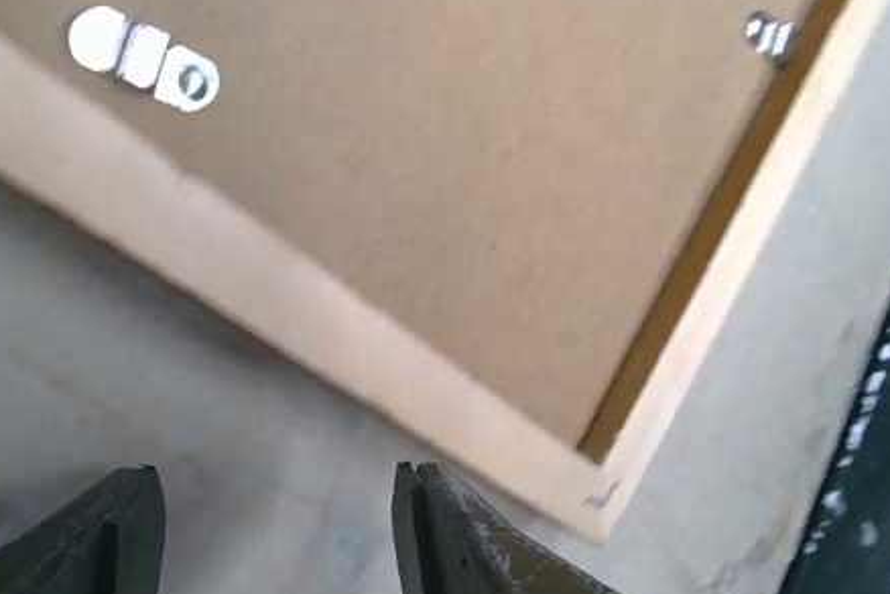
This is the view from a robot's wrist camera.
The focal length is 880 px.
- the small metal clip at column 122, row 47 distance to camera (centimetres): 12
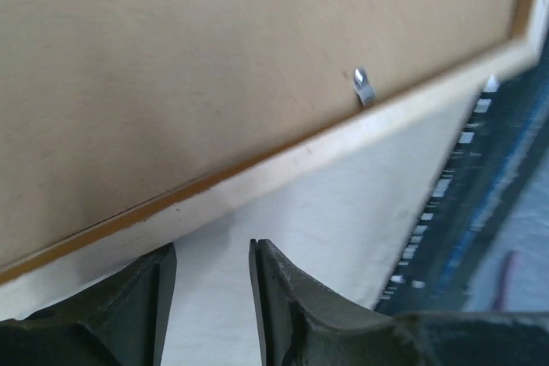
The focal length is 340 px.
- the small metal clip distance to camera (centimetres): 16
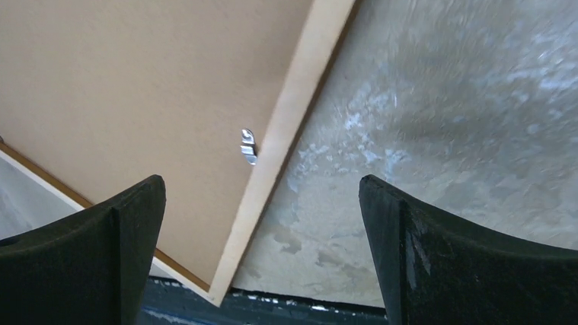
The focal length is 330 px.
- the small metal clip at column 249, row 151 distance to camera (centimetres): 21
